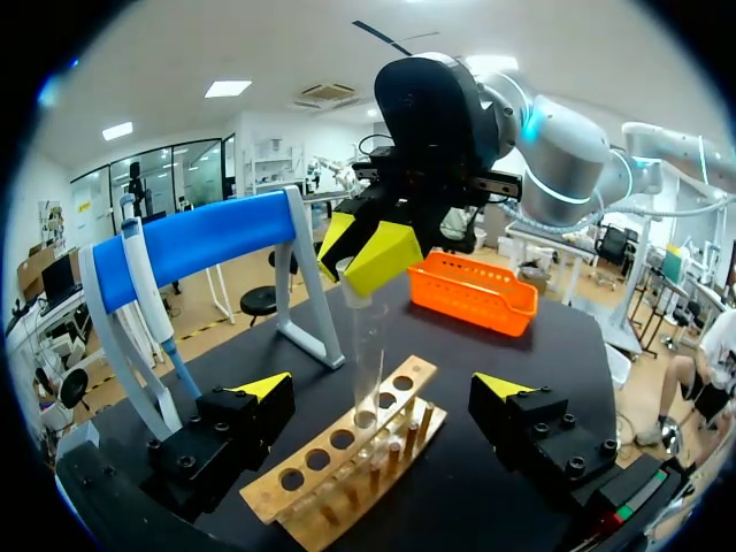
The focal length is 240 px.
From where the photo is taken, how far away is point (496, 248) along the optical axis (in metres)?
3.618

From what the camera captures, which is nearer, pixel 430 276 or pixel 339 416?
pixel 339 416

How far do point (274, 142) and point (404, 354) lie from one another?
500.4 cm

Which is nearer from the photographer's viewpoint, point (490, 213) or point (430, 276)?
point (430, 276)

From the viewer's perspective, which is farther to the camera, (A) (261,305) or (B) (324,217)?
(B) (324,217)

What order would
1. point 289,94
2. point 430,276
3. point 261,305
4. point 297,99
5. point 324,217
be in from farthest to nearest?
point 324,217
point 297,99
point 289,94
point 261,305
point 430,276

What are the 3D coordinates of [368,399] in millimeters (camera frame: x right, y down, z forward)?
(-8, 86, 174)

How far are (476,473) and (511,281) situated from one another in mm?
444

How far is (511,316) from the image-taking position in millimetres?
422

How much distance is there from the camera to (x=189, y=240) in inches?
7.80

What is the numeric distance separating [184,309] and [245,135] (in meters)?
3.520

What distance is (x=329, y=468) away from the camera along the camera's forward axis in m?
0.153

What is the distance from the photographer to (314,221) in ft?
13.979

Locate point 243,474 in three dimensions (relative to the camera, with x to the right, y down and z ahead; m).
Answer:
(-0.163, 0.224, 0.193)

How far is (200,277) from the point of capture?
2.514 m

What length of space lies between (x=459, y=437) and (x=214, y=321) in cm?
210.9

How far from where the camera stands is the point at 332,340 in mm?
362

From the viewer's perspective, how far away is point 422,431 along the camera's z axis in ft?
0.788

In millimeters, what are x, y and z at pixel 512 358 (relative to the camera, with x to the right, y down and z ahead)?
(242, 129, 386)

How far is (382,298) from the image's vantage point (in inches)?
22.67

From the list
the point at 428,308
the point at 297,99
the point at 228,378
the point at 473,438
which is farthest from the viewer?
the point at 297,99

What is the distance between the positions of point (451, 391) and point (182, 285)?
324.4 cm

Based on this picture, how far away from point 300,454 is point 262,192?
477.1 centimetres
